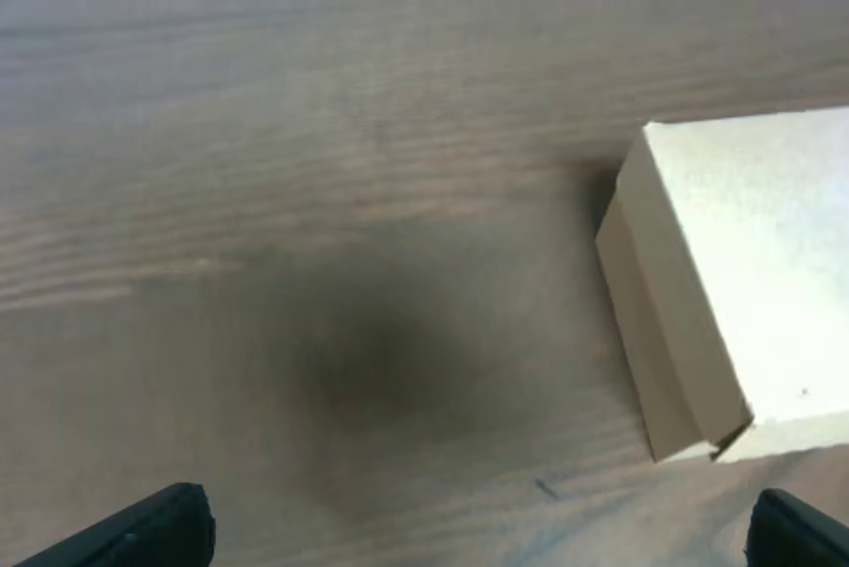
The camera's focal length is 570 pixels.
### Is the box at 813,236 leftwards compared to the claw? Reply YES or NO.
NO

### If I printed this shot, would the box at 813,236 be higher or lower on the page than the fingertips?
higher

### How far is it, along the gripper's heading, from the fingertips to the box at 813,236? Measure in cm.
15.1

